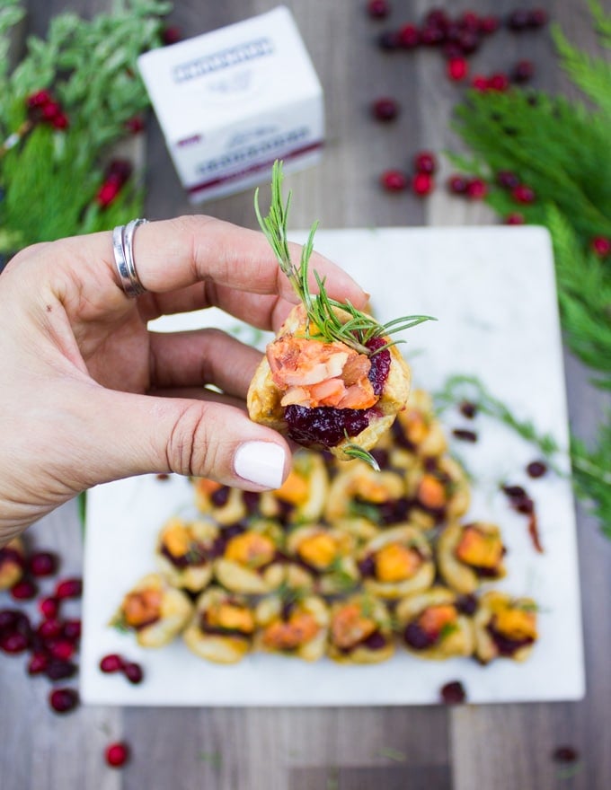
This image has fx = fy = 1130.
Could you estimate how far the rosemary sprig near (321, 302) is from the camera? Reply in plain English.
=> The rosemary sprig near (321, 302) sits about 27.1 cm away.
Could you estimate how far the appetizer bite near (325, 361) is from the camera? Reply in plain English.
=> The appetizer bite near (325, 361) sits about 27.2 cm away.
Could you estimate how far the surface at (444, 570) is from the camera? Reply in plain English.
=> The surface at (444, 570) sits about 39.4 cm away.
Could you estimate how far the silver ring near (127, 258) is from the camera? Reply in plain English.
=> The silver ring near (127, 258) sits about 30.8 cm away.
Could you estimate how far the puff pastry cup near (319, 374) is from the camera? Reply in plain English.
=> The puff pastry cup near (319, 374) sits about 27.1 cm away.
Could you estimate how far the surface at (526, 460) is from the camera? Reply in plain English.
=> The surface at (526, 460) sits about 41.1 cm away.
